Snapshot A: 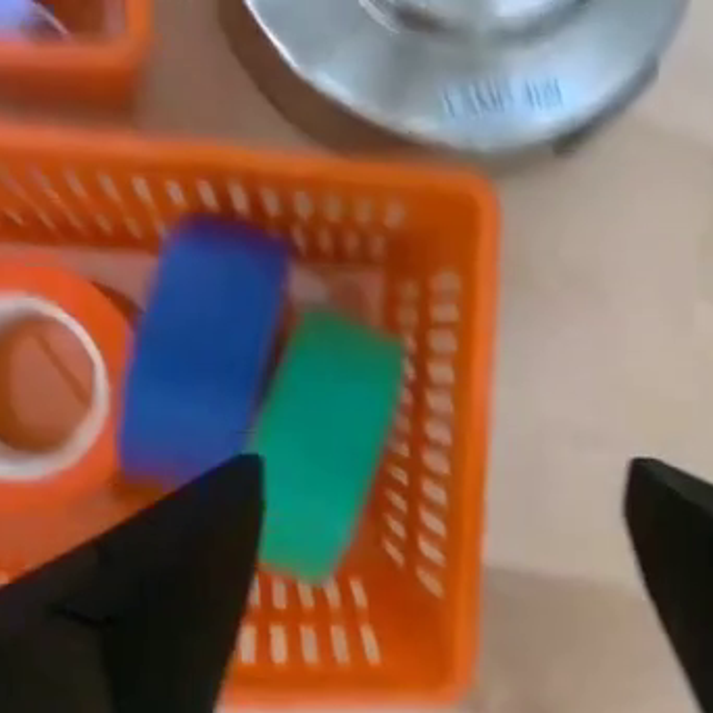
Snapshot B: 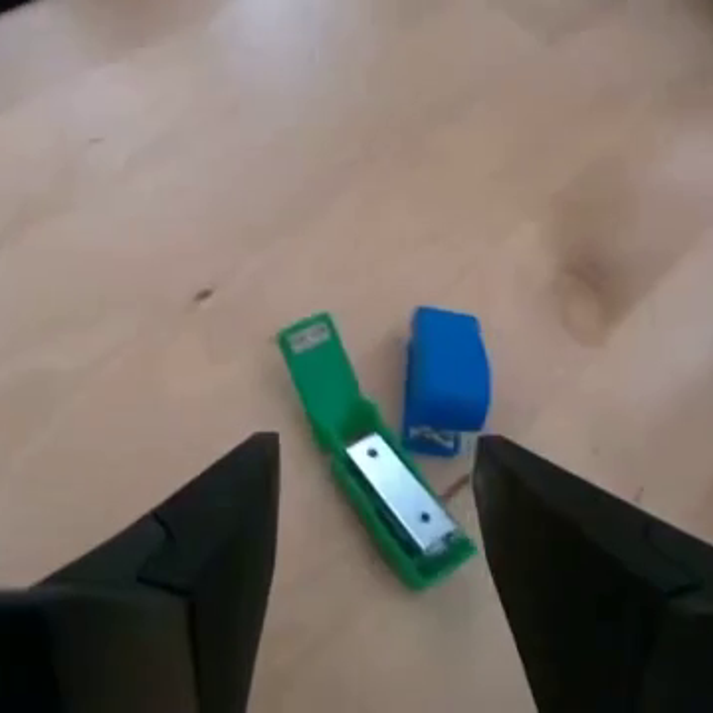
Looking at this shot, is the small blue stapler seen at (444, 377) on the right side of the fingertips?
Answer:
yep
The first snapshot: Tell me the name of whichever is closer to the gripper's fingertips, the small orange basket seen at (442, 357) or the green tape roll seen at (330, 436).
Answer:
the green tape roll
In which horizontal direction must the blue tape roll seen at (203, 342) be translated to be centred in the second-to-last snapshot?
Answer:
right
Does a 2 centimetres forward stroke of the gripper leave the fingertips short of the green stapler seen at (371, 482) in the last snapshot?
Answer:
yep
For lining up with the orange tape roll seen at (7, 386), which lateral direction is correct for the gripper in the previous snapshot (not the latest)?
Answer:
left
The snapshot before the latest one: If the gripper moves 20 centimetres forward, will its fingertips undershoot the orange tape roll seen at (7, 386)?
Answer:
nope
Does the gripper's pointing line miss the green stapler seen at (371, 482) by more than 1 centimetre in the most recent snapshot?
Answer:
yep
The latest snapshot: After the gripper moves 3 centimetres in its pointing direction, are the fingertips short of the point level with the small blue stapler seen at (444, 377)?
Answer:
yep
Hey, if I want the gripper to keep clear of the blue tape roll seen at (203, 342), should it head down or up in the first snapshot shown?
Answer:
down
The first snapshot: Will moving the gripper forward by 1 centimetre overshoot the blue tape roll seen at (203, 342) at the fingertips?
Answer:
nope
